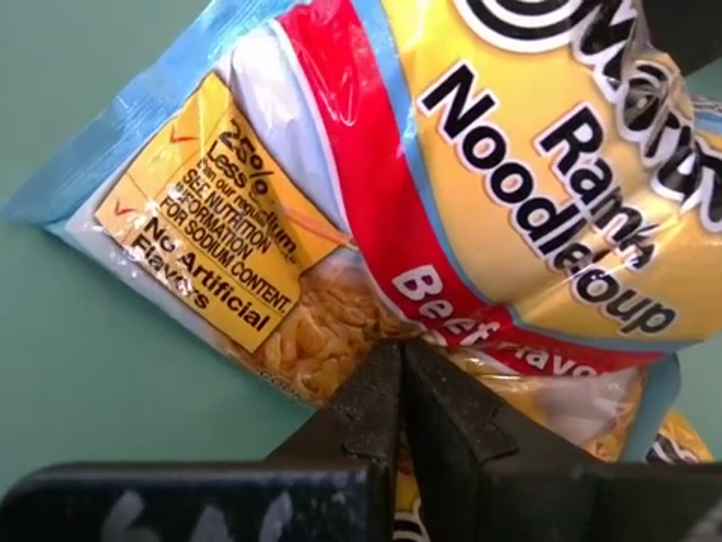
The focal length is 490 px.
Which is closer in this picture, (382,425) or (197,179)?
(382,425)

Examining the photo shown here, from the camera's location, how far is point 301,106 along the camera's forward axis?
83 mm

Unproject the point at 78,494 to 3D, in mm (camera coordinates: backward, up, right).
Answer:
(-35, -16, -21)

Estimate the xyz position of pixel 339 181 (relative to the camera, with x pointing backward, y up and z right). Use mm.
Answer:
(-87, 16, -4)

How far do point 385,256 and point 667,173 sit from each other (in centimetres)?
4.8

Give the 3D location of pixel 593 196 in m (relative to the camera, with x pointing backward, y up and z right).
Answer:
(-0.080, 0.012, 0.038)

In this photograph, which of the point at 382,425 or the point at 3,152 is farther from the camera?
the point at 3,152

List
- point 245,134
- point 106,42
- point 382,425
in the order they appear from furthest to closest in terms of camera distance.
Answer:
point 106,42 → point 245,134 → point 382,425

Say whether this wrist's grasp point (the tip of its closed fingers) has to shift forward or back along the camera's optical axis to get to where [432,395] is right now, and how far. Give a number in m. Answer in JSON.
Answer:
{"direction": "back", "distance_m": 0.032}

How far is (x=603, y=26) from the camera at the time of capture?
0.235 ft

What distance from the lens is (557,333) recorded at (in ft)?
0.303

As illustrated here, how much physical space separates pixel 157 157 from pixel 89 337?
0.039 meters

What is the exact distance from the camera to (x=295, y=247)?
0.095 m

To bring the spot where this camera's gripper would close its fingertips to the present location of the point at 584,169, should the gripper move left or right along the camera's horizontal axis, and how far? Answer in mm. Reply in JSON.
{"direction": "right", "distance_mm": 27}

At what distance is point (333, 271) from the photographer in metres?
0.096

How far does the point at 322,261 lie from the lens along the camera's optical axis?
9.5cm

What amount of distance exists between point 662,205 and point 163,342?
0.320ft

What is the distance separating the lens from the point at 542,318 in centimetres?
9.0

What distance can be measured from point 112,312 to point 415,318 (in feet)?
0.205

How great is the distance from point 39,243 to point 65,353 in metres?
0.023

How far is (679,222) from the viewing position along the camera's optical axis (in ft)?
0.260

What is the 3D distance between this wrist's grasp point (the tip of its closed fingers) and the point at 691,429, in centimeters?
10.8

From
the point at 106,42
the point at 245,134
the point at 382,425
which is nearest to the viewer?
the point at 382,425

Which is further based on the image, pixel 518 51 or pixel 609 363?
pixel 609 363

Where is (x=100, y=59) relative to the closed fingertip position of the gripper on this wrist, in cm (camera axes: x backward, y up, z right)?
(-0.5, 7.0, -7.1)

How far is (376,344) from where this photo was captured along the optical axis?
103 millimetres

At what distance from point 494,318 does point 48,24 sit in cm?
11.9
